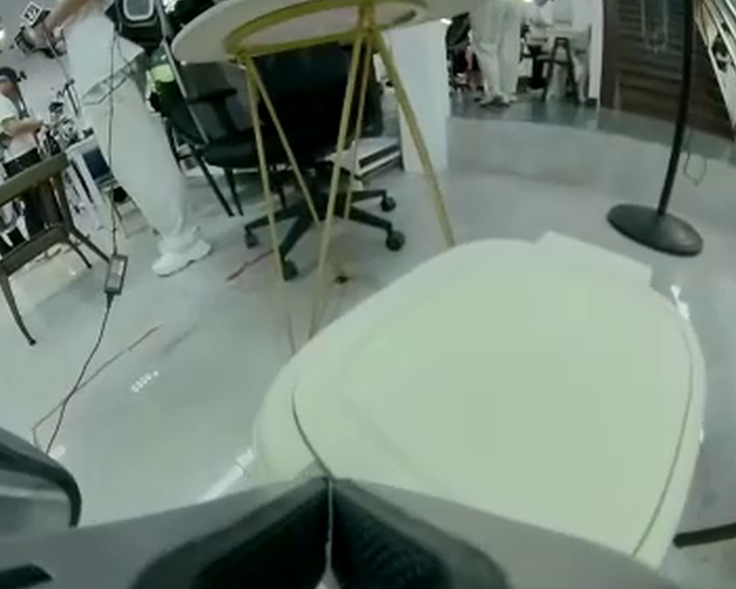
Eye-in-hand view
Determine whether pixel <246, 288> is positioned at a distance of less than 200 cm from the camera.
yes

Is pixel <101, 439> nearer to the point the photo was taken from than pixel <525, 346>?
no

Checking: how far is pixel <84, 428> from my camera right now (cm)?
59.2

